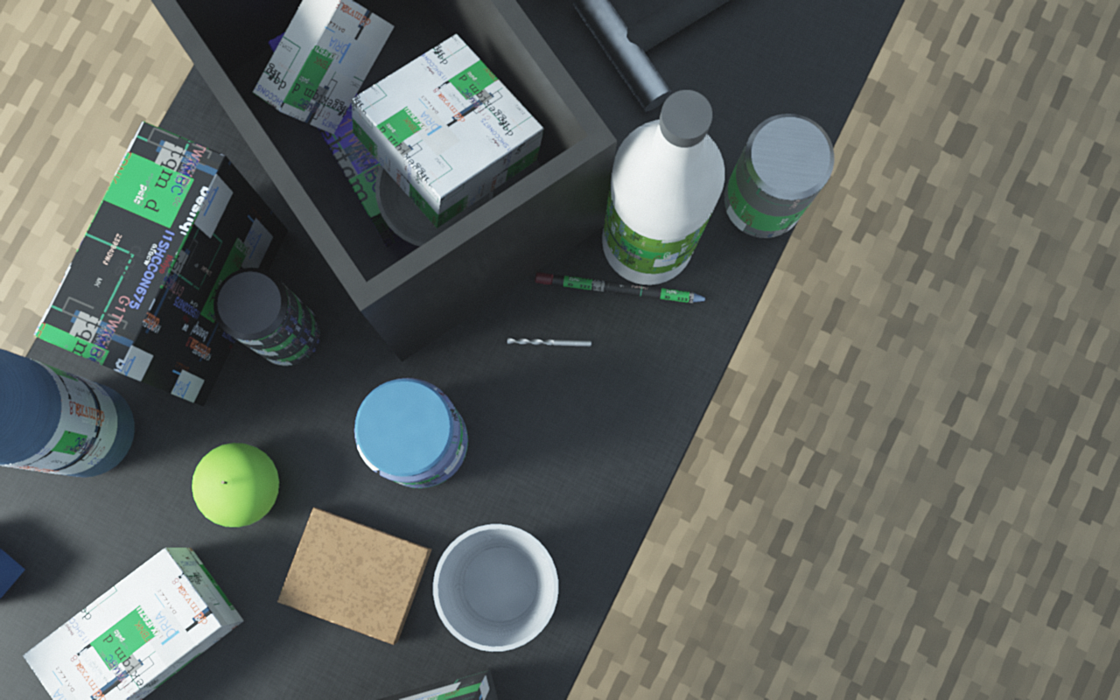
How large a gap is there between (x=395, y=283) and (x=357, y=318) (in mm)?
228

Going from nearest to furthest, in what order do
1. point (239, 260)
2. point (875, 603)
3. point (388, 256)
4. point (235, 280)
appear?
point (235, 280) < point (239, 260) < point (388, 256) < point (875, 603)

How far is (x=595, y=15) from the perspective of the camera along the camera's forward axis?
1.031 m

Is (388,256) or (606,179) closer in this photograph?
(606,179)

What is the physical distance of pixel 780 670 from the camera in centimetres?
178.6

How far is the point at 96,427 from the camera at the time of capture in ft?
3.012

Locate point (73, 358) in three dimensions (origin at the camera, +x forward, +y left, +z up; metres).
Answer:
(1.009, 0.396, -0.007)

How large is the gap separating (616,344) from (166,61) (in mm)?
1208

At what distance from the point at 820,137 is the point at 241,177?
1.376 ft

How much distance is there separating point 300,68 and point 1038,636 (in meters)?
1.409

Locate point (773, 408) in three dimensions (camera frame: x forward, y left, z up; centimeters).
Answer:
(184.5, -31.8, -8.6)

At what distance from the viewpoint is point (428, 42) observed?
105.0cm

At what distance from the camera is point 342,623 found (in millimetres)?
954

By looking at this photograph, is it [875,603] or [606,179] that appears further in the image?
[875,603]

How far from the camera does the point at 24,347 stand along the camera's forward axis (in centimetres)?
185.3

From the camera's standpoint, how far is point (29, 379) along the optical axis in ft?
2.668

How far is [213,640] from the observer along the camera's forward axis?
949 millimetres
